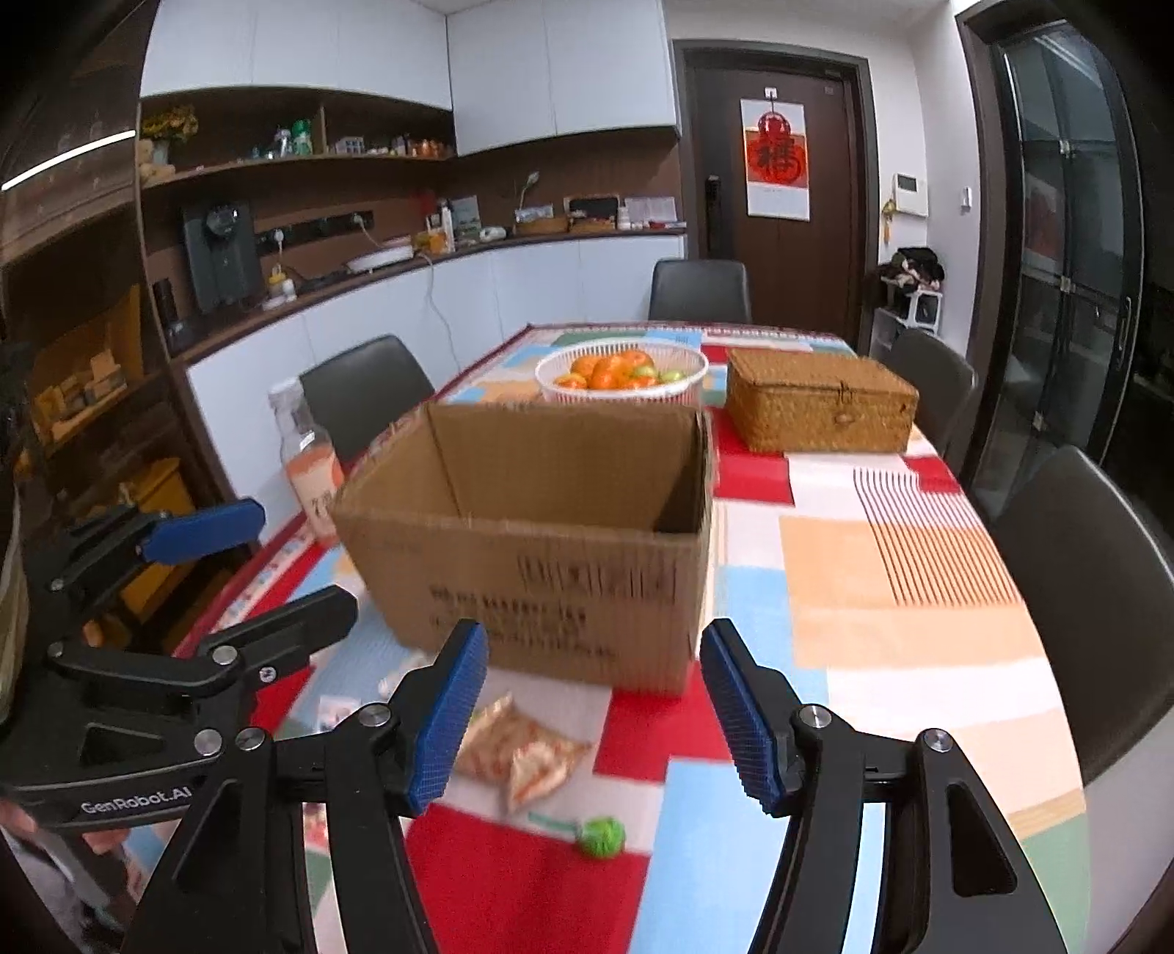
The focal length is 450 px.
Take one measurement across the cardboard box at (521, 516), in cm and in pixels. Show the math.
Real size ≈ 19.9 cm
Opposite edges: (506, 667), (534, 403)
Apparent size = sqrt((534 - 506)^2 + (667 - 403)^2) = 265 px
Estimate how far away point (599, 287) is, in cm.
187.8
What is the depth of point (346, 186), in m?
1.352
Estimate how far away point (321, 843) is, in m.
0.193
